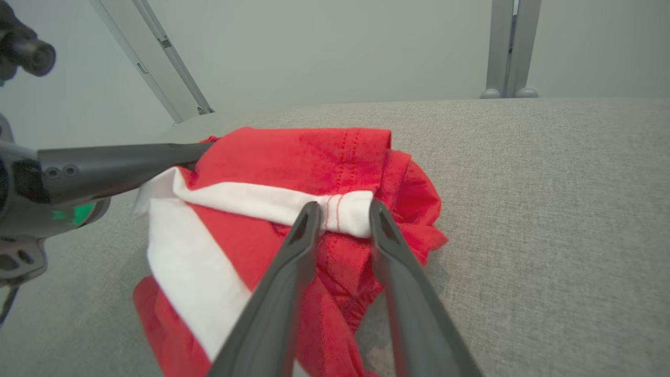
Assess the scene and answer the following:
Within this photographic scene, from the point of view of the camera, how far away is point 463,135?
22.8 centimetres

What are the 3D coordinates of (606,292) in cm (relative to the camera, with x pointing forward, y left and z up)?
(11.1, -12.3, -4.8)

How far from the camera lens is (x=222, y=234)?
0.101m

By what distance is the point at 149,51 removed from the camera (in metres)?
0.832

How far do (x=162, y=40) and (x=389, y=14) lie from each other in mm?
782

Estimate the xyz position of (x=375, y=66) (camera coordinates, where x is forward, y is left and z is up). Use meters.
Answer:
(0.602, -0.094, 0.282)

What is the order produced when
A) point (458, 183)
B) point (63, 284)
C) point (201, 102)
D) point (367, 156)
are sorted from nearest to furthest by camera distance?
point (367, 156), point (458, 183), point (63, 284), point (201, 102)

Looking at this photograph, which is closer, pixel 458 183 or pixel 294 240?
pixel 294 240

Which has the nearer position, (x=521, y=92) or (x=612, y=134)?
(x=612, y=134)

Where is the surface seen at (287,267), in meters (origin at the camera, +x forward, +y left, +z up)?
(0.070, 0.013, -0.022)

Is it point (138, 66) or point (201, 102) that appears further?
point (201, 102)

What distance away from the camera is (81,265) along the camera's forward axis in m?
0.248

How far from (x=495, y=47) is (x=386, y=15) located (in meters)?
0.221

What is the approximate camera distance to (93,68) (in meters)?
0.704

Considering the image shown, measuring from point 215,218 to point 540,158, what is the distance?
0.213 metres

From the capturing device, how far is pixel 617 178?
15.3cm

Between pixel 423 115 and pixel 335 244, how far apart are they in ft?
0.741

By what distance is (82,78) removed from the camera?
0.684m

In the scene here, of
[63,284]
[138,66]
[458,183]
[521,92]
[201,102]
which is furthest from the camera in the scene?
[201,102]

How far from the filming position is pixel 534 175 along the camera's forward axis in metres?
0.171

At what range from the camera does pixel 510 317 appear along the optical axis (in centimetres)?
11.5

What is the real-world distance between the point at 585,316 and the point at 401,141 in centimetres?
17.4

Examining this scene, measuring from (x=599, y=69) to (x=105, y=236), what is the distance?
2.498ft
